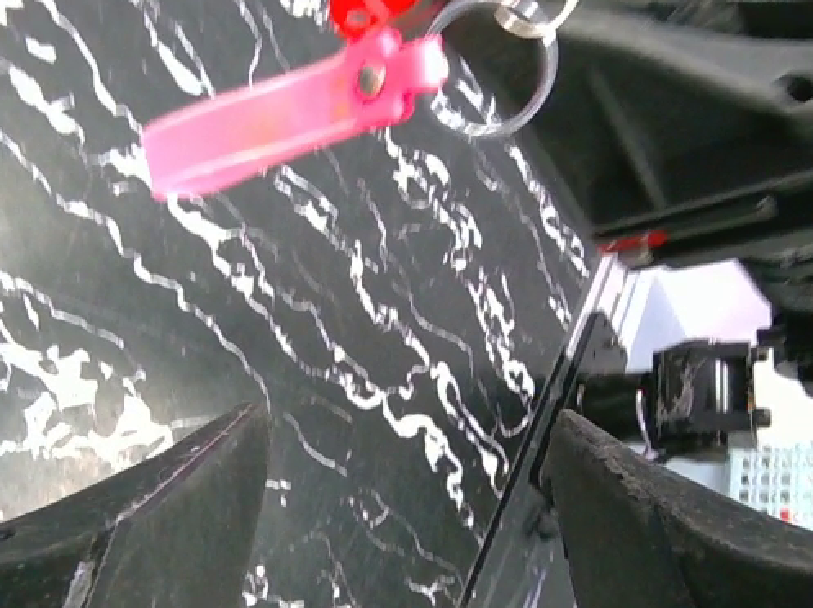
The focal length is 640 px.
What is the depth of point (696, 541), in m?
0.073
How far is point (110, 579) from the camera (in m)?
0.073
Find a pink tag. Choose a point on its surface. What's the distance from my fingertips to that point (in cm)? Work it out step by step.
Where the fingertips would meet: pixel (405, 420), depth: about 14.9 cm
Pink tag: pixel (223, 139), depth: about 15.0 cm
Forward = object depth - fingertip depth = 15.0 - 14.9 = 0.1 cm
Right of the fingertips: about -4.3 cm
Down from the fingertips: about -6.6 cm
Total distance = sqrt(forward^2 + right^2 + down^2) = sqrt(0.1^2 + (-4.3)^2 + (-6.6)^2) = 7.9 cm
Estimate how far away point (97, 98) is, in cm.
28.4
